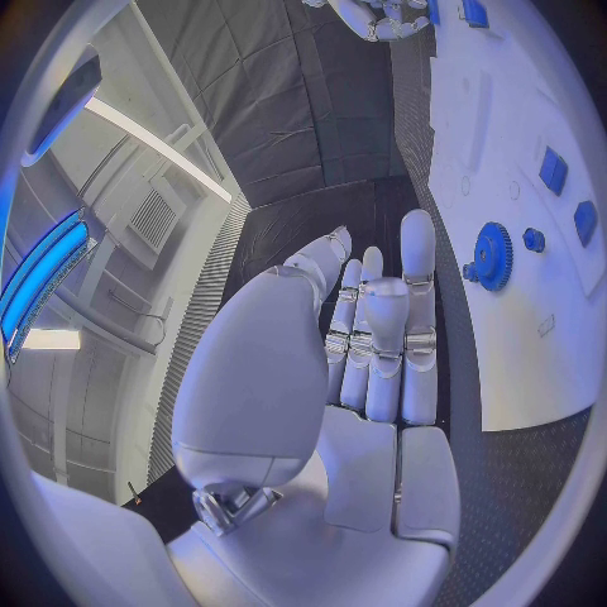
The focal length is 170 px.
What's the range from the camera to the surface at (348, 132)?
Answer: About 83.4 centimetres.
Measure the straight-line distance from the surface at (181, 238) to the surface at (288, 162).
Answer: About 158.2 centimetres.
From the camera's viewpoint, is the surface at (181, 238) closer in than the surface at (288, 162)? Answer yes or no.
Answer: No.
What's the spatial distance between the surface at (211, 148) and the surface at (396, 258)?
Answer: About 300.2 centimetres.
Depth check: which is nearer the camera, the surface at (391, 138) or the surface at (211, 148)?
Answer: The surface at (391, 138).
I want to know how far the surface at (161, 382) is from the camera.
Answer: About 106.3 centimetres.
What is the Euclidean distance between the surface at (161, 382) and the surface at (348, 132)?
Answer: About 201.7 centimetres.
